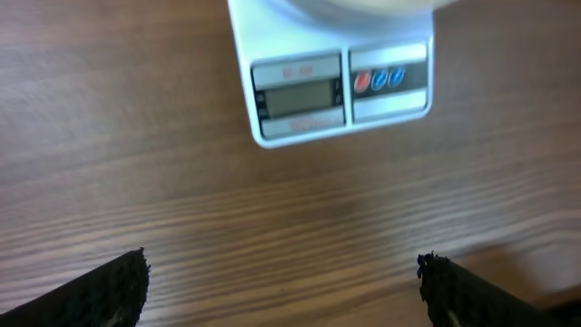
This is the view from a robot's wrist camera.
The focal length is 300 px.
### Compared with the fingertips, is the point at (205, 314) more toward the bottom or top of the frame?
bottom

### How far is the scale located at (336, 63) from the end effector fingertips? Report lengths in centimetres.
16.5

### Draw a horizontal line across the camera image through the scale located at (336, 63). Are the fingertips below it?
yes

